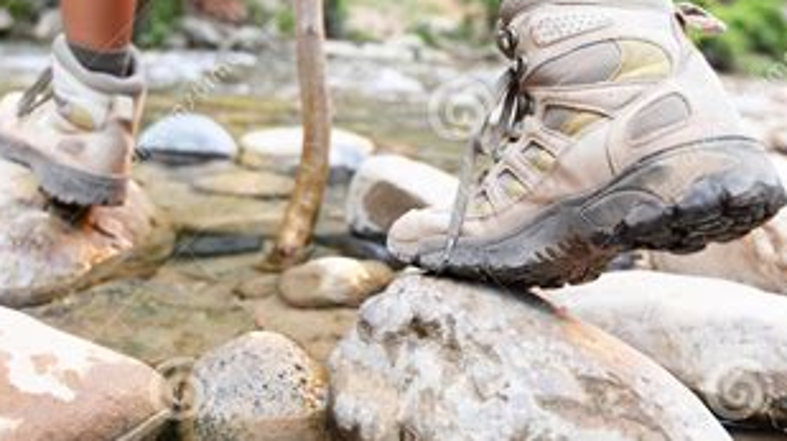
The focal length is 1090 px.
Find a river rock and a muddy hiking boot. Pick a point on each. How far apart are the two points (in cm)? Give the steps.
River rock: at (513, 391), depth ≈ 74.2 cm
Muddy hiking boot: at (597, 146), depth ≈ 72.9 cm
Difference across the image ≈ 17.5 cm
Depth difference = 74.2 - 72.9 = 1.3 cm
Distance = √(difference across the image² + depth difference²) = √(17.5² + 1.3²) = 17.5 cm
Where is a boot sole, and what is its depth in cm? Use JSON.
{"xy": [630, 215], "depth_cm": 69.9}
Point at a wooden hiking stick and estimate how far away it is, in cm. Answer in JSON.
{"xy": [314, 14], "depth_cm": 125.1}
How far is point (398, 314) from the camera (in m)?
0.805
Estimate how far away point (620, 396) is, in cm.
74.9
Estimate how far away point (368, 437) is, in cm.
77.1
